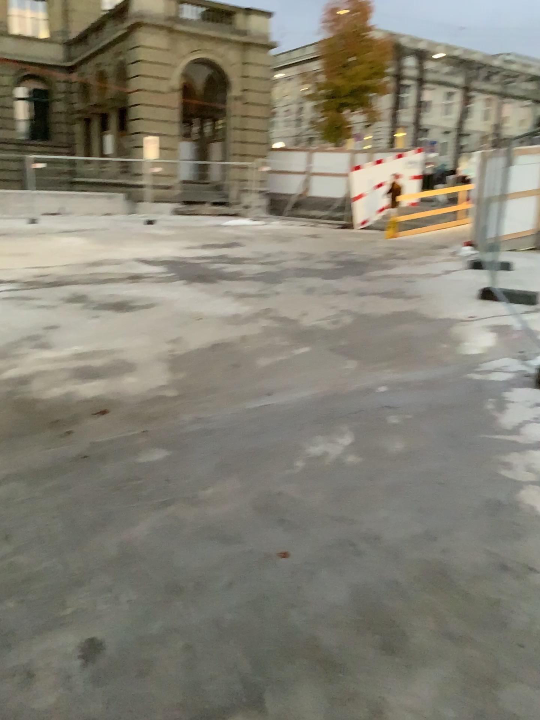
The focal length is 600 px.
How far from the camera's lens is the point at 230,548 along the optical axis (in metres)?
2.49

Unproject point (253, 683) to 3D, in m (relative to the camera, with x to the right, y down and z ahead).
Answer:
(-0.05, 1.01, 1.82)

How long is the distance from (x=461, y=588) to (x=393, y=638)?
41 centimetres

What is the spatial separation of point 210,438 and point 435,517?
55.4 inches

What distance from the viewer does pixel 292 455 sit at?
11.0 ft

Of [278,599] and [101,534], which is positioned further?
[101,534]

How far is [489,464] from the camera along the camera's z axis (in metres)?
3.28

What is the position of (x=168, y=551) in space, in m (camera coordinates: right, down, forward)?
(-0.41, 0.82, 2.47)

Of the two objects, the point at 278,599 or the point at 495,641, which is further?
the point at 278,599

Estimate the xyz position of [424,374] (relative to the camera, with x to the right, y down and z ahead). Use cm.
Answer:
(125, 18, 478)

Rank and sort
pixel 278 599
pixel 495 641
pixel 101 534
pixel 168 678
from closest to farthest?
pixel 168 678, pixel 495 641, pixel 278 599, pixel 101 534

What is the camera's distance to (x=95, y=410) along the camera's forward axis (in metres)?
3.97

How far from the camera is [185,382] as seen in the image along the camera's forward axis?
14.9 feet

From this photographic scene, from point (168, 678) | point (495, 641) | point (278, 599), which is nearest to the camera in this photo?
point (168, 678)

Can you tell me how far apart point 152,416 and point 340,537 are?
1737 millimetres

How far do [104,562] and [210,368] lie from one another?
2.59 m

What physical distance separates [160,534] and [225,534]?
0.28 m

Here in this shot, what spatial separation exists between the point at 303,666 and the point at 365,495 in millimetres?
1155

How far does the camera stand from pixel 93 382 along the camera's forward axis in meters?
4.50

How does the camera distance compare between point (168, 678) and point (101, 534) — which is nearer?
point (168, 678)

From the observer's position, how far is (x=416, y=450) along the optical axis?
3.45 metres

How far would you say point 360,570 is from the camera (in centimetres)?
236

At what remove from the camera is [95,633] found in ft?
6.62
